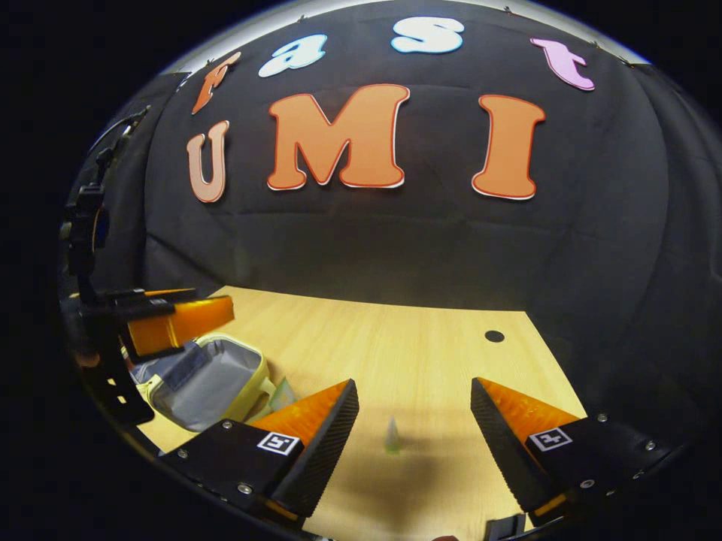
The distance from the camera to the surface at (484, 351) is 46.7 centimetres.
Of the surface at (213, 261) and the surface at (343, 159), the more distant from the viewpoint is the surface at (213, 261).
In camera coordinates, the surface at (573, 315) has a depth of 49.0 centimetres.
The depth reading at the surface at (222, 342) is 47.2 centimetres.
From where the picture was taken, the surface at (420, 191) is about 50.1 centimetres away.
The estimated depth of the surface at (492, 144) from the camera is 39.9 centimetres.
